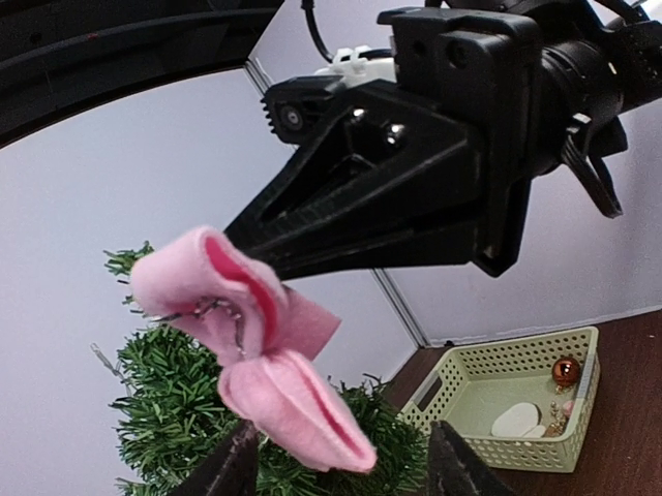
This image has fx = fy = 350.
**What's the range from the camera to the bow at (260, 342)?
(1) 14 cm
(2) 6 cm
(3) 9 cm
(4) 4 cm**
3

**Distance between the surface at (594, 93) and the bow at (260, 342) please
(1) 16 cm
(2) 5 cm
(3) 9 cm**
1

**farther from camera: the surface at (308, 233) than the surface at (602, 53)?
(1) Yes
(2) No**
2

